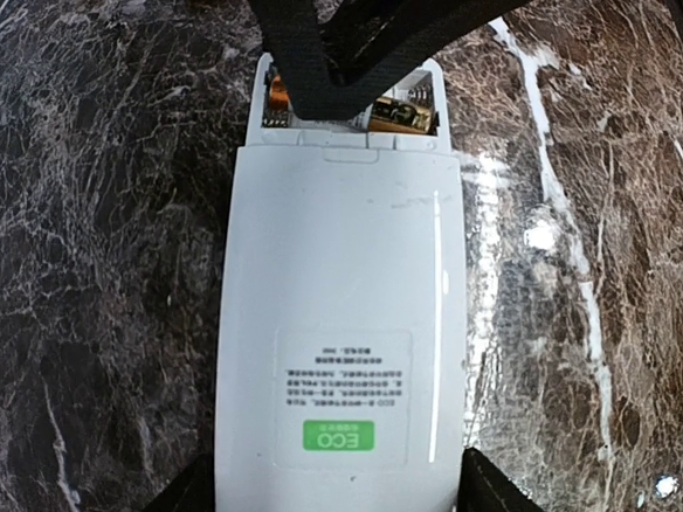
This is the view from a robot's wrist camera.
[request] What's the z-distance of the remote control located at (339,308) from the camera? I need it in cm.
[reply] 8.5 cm
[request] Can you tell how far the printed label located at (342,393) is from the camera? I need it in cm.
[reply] 8.2 cm
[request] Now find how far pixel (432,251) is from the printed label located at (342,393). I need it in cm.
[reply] 3.7 cm
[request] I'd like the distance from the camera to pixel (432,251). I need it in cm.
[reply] 8.8 cm
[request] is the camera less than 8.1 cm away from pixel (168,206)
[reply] no
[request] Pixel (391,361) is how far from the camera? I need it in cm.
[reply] 8.3 cm
